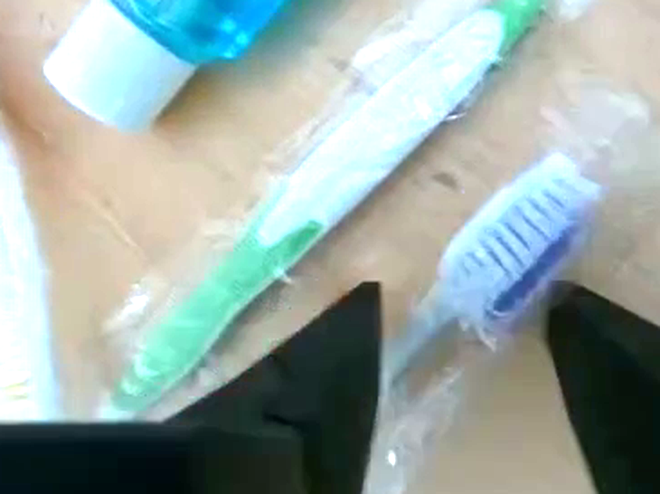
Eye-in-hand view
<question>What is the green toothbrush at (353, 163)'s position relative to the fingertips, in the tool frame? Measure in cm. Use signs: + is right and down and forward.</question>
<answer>(-2.0, -2.8, -0.3)</answer>
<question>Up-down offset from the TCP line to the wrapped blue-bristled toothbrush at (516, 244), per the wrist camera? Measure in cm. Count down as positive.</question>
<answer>-1.8</answer>
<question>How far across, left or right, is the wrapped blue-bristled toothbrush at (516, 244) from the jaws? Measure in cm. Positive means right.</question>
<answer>0.6</answer>
